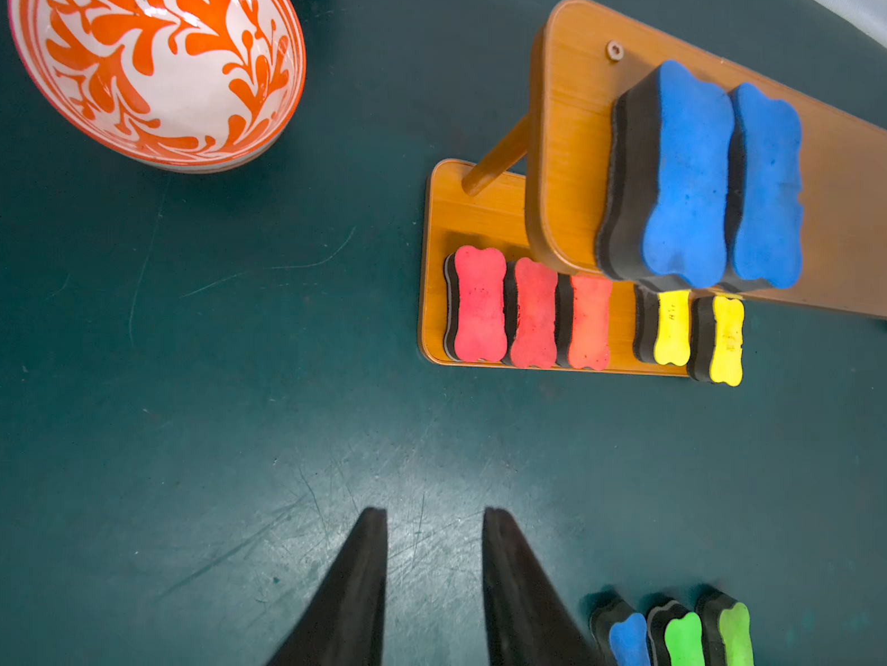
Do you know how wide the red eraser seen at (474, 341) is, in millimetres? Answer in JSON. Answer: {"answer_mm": 36}
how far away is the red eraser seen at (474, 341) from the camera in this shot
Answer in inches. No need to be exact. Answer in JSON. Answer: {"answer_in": 9}
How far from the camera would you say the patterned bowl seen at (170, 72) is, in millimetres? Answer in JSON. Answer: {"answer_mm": 205}
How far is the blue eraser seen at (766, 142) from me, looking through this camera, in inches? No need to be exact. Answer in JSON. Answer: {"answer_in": 5}
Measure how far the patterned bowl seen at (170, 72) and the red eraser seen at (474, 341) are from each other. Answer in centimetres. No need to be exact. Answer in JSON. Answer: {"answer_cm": 22}
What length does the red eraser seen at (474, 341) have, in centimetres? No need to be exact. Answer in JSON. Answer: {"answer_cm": 7}
